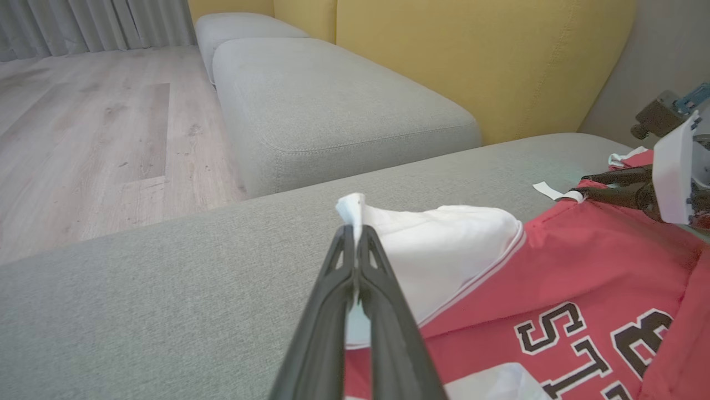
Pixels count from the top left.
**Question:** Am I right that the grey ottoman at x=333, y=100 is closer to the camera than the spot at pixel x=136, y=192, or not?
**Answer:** yes

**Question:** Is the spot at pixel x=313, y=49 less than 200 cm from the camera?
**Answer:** yes

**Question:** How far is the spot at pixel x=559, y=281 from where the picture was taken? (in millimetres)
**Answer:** 220 mm

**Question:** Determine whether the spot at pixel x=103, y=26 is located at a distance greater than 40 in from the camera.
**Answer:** yes

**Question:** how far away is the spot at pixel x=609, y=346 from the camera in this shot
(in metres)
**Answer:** 0.189 m

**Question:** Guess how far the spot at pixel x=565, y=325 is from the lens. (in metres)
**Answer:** 0.200 m

